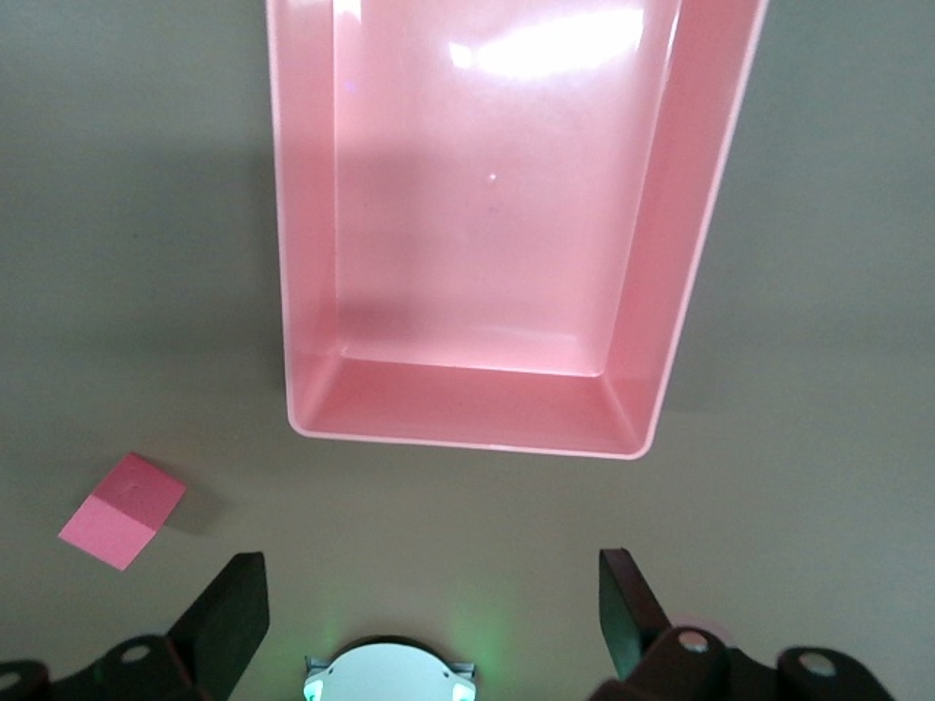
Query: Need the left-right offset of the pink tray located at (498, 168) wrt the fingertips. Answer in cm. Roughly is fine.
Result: right by 3 cm
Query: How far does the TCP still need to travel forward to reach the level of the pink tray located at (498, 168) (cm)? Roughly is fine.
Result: ~25 cm
